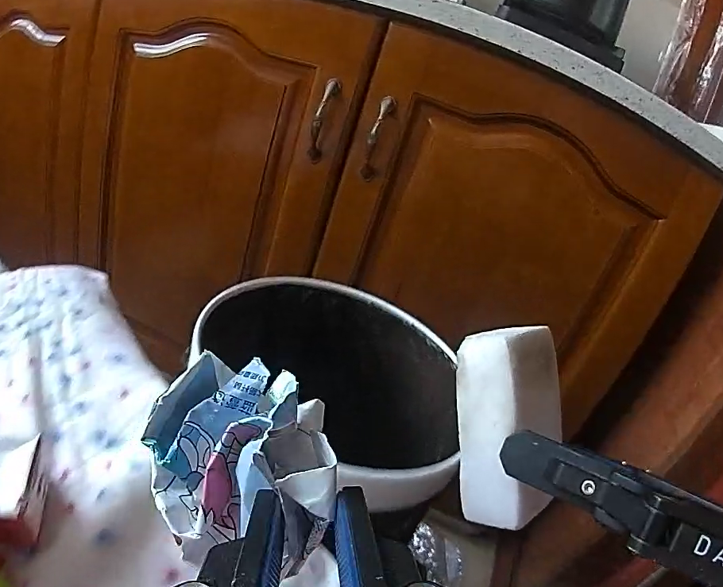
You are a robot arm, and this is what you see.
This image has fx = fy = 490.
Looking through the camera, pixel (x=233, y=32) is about 570 millimetres away.
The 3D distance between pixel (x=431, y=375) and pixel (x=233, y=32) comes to 503 millimetres.
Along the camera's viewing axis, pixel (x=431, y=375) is 381 millimetres out.
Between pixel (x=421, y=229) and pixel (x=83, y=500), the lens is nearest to pixel (x=83, y=500).
